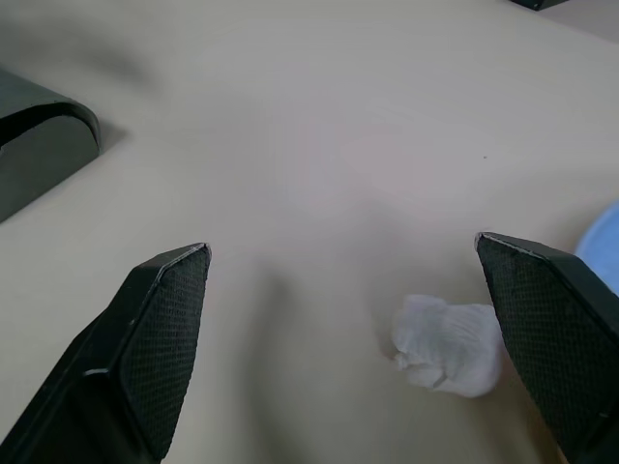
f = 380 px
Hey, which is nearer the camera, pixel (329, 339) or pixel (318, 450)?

pixel (318, 450)

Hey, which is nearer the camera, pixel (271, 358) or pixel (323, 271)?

pixel (271, 358)

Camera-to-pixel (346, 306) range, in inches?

5.6

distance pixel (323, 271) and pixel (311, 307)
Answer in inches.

0.7

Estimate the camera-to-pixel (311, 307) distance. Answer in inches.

5.5

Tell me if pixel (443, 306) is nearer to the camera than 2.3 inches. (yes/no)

No.

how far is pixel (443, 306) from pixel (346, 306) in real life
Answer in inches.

1.3

